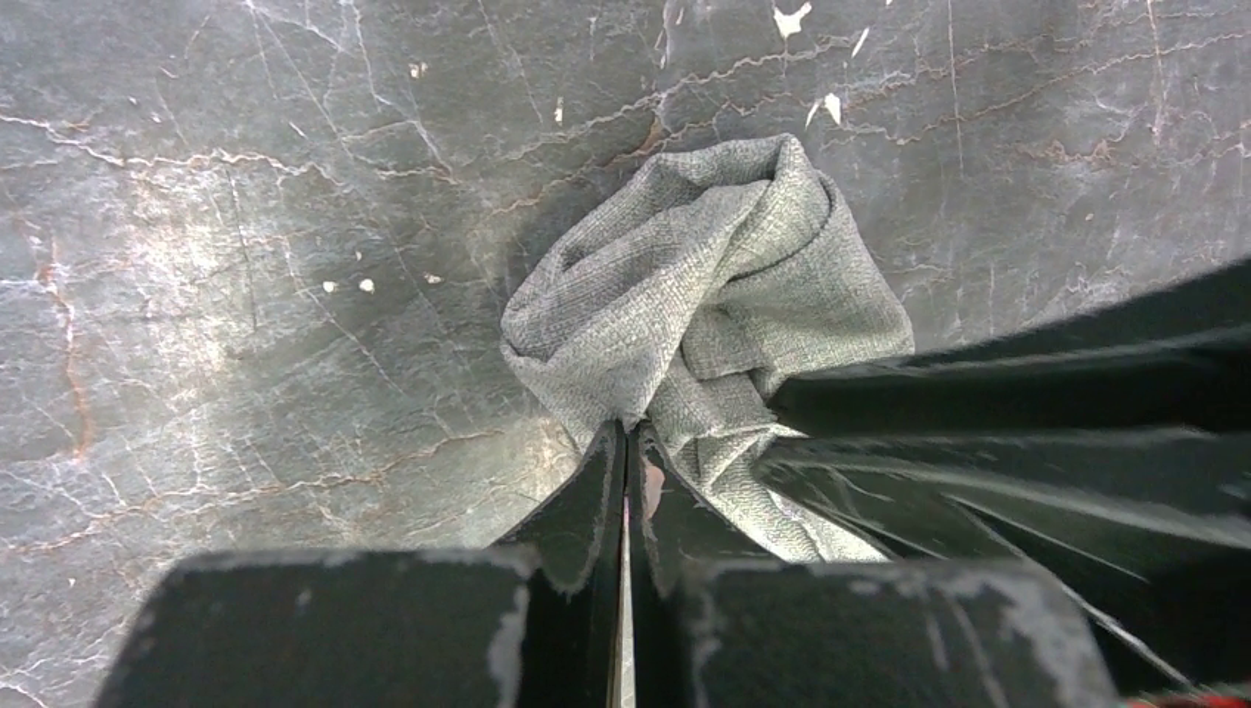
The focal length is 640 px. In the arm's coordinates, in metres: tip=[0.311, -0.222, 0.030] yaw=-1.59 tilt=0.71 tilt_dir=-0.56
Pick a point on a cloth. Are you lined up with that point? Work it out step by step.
Cloth: pixel (710, 291)
Spot straight below the gripper: (596, 406)
Error right in the image: about 0.018 m
Error up in the image: about 0.033 m
Image right, in the arm's axes = (cos(yaw), sin(yaw)) = (cos(-1.59), sin(-1.59)) = (-0.019, -1.000)
Image up, in the arm's axes = (-sin(yaw), cos(yaw)) = (1.000, -0.019)
Move = error right * image right + error up * image up = 0.018 * (-0.019, -1.000) + 0.033 * (1.000, -0.019) = (0.033, -0.019) m
Target = tip + move = (0.311, -0.222) + (0.033, -0.019) = (0.344, -0.241) m
Distance to move = sqrt(0.033^2 + (-0.019)^2) = 0.038 m
Lined up (within 0.02 m)? 0.038 >= 0.02, so no
